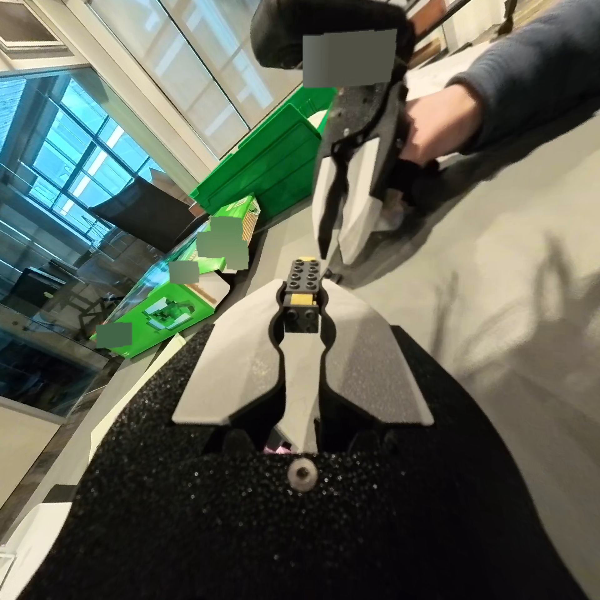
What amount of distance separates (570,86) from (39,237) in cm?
589.1

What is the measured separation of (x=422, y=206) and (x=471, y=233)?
2.80 inches

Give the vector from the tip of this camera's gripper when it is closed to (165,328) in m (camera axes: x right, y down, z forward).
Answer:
(-0.218, 0.056, 0.262)

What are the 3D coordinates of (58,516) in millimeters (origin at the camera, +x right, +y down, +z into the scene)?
(-262, 235, 273)

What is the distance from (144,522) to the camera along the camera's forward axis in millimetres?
43

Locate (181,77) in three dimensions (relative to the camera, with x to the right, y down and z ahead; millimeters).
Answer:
(-1571, -2949, 3343)

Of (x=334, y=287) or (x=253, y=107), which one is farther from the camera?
(x=253, y=107)

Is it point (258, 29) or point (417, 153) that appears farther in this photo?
point (417, 153)

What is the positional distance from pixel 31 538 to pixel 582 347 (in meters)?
0.512

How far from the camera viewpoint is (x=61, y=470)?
0.354m

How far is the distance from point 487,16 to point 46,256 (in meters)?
6.466

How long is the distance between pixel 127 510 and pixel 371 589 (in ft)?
0.139

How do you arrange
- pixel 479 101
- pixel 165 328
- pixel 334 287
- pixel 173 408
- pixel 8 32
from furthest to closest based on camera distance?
pixel 8 32, pixel 165 328, pixel 479 101, pixel 334 287, pixel 173 408

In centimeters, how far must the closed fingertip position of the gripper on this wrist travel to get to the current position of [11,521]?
346.9

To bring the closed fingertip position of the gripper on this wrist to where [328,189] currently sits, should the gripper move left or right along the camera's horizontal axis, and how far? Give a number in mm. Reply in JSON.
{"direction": "right", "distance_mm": 25}

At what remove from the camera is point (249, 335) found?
3.54 inches

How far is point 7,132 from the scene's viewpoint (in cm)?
323.3

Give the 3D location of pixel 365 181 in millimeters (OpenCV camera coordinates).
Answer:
(49, -88, 187)

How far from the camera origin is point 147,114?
11.016 ft

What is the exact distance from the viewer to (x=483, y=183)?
20.9cm

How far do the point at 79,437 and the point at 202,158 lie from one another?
4.402 m

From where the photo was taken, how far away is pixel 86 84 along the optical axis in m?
3.123

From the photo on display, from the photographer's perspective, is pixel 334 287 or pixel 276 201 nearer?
pixel 334 287

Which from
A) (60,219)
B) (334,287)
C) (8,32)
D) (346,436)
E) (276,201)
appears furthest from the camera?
(60,219)

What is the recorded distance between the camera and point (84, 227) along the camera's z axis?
4222 mm

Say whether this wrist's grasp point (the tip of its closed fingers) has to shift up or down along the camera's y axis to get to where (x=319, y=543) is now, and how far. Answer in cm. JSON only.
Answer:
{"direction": "down", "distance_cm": 4.9}

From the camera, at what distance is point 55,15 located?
275.3 centimetres
